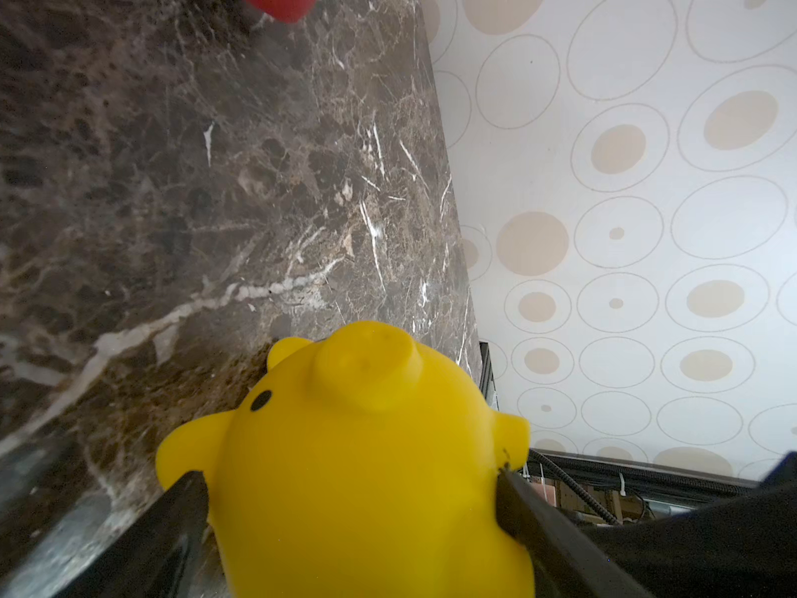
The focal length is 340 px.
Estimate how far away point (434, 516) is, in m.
0.075
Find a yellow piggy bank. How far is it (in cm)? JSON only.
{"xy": [351, 462], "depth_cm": 7.9}
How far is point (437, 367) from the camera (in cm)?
10.3
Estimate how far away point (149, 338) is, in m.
0.113
